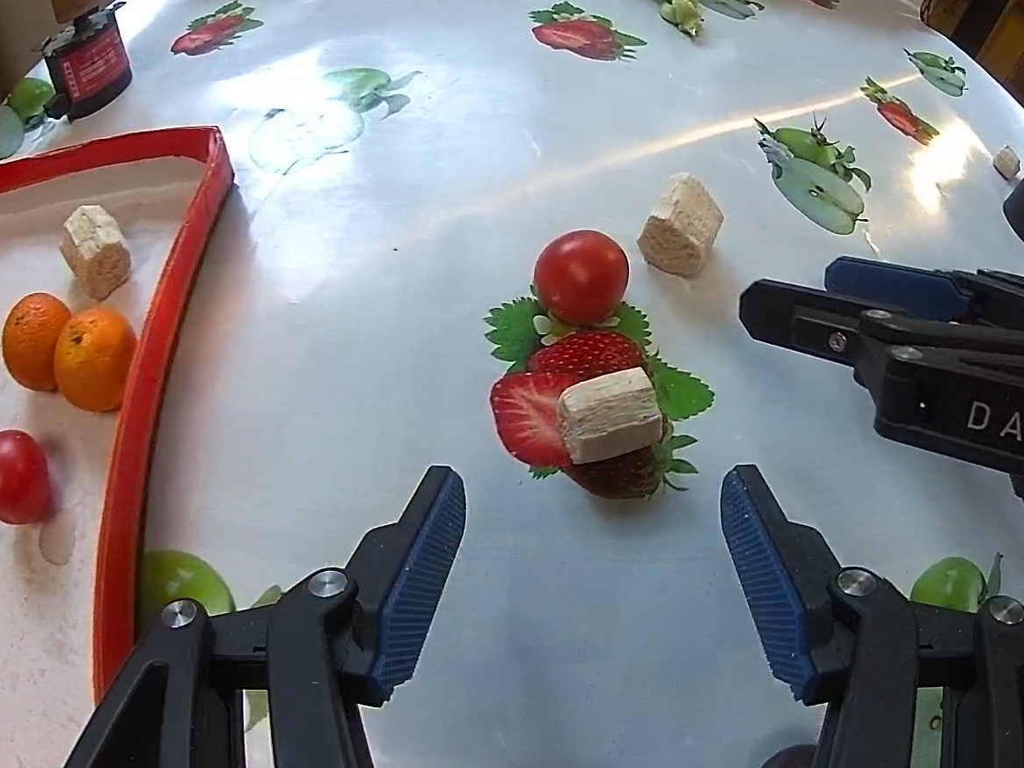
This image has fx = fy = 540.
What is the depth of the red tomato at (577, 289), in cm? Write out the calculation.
Physical size ≈ 3.2 cm
Endpoints: (569, 323), (592, 231)
Size in pixels = √((592 − 569)² + (323 − 231)²) = 95 px
Depth = focal length × physical size ÷ size in pixels = 540 × 3.2 ÷ 95 = 18.2 cm
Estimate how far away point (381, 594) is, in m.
0.073
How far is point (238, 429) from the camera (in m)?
0.147
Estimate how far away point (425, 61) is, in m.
0.272
